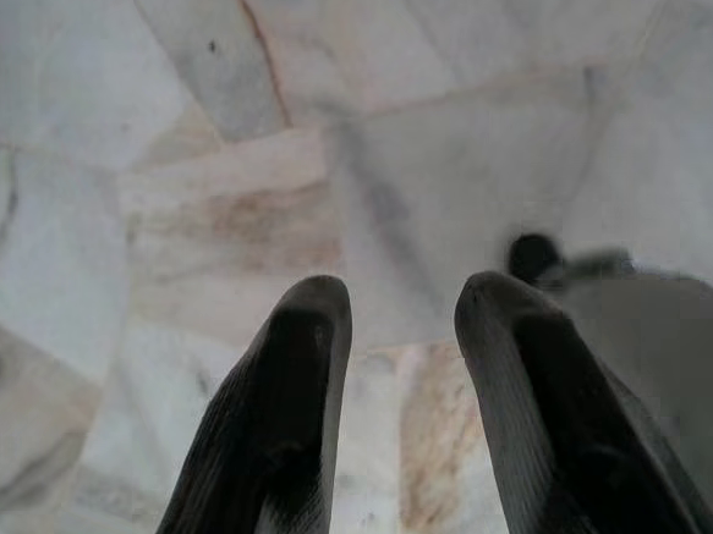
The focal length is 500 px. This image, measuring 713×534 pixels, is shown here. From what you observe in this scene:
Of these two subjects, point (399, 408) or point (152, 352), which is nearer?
point (399, 408)

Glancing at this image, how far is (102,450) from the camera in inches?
32.51

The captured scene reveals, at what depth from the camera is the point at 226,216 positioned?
721 millimetres

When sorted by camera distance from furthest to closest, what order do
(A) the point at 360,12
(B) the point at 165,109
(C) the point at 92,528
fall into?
1. (C) the point at 92,528
2. (B) the point at 165,109
3. (A) the point at 360,12

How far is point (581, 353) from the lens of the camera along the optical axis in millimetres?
66

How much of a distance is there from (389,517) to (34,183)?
2.518 feet

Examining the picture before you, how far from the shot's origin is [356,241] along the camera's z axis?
67.7 cm

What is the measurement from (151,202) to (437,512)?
61.0cm

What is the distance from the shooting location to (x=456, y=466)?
0.668m

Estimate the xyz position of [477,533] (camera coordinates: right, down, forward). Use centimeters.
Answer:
(16.4, 36.2, 66.9)

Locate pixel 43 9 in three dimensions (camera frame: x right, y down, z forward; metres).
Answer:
(-0.510, -0.421, 0.812)

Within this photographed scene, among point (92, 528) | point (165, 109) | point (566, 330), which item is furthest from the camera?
point (92, 528)

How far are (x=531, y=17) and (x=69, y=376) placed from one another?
880 mm

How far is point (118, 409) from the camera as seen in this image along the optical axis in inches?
31.86

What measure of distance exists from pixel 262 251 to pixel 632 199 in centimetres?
49.0

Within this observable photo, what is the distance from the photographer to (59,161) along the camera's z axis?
809mm

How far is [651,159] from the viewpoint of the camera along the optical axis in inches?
23.07

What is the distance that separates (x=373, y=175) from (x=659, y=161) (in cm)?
35.3

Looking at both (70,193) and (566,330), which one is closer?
(566,330)

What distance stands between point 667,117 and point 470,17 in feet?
0.886

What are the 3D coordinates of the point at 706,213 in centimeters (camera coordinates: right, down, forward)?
(41.8, -6.4, 57.7)

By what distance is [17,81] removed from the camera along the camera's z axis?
836mm
